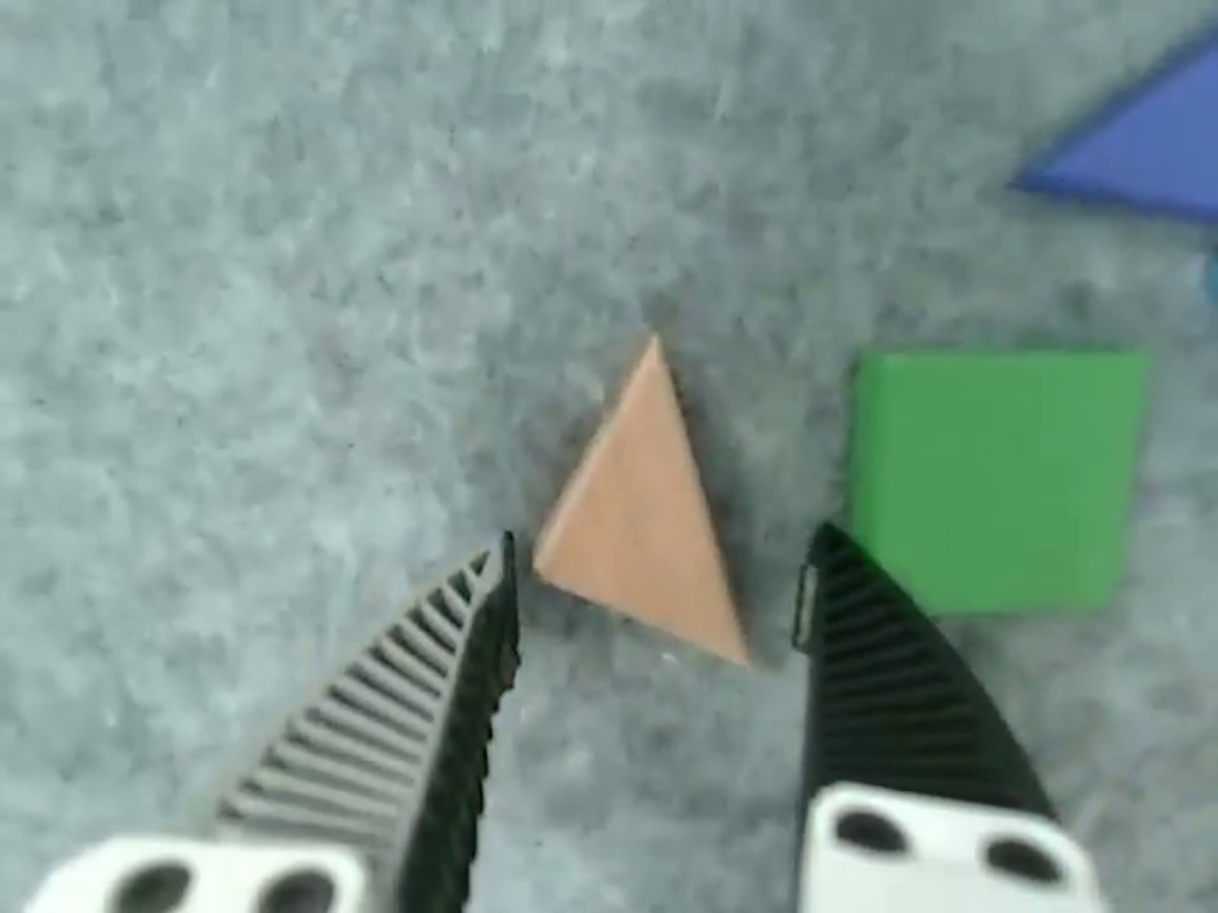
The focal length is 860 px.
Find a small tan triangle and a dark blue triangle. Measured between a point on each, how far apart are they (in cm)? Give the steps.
Small tan triangle: at (638, 516), depth ~ 11.0 cm
Dark blue triangle: at (1142, 143), depth ~ 10.3 cm
Difference in the image plane ~ 7.5 cm
Depth difference = 11.0 - 10.3 = 0.7 cm
Straight-line distance = sqrt(difference in the image plane**2 + depth difference**2) = sqrt(7.5**2 + 0.7**2) = 7.5 cm
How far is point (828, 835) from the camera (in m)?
0.072
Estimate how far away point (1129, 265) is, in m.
0.116
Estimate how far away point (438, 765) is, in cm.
8.5
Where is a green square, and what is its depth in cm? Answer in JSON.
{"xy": [994, 478], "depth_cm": 11.2}
